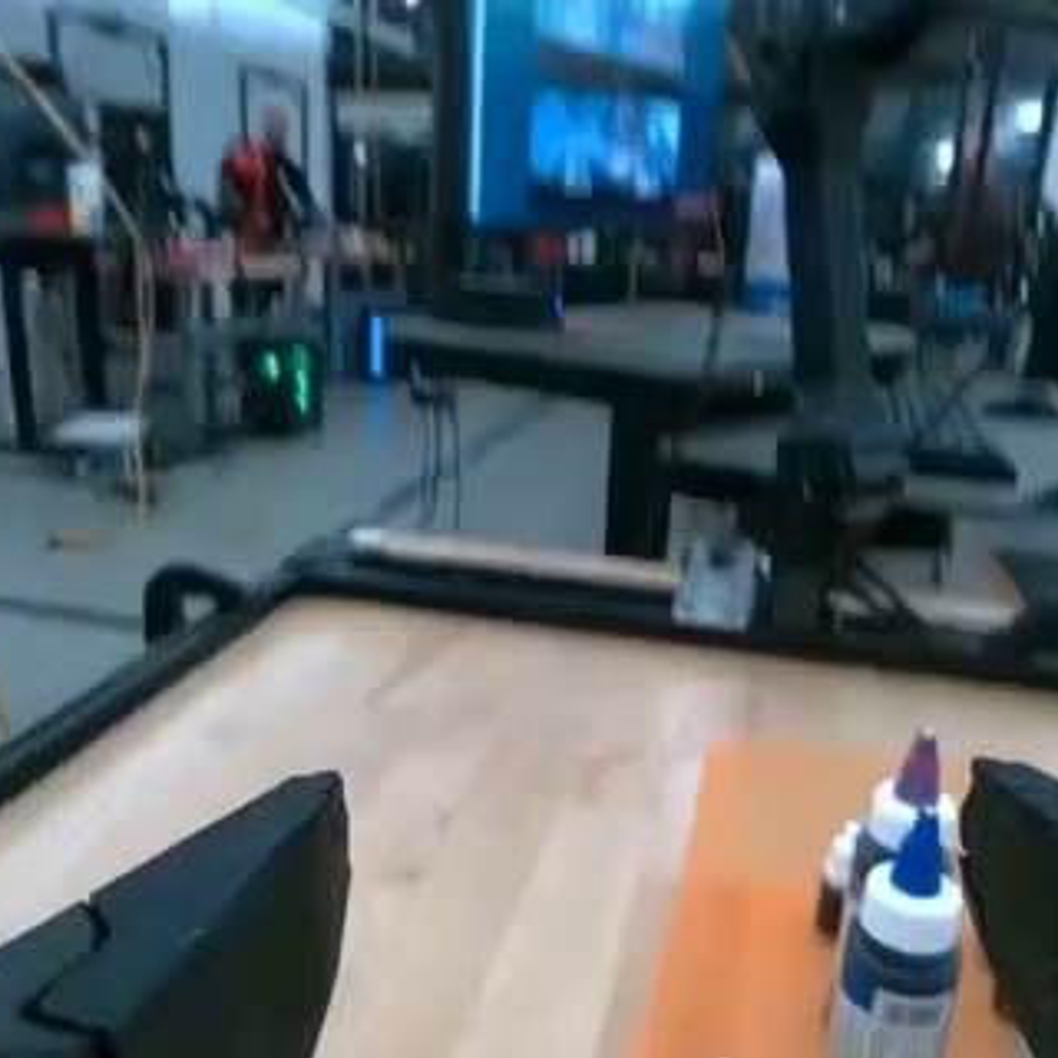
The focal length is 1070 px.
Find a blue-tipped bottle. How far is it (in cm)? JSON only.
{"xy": [894, 993], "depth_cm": 31.0}
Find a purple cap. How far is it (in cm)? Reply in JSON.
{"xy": [924, 775], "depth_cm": 35.4}
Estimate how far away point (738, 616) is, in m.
0.744
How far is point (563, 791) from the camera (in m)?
0.549
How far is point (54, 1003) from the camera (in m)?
0.061
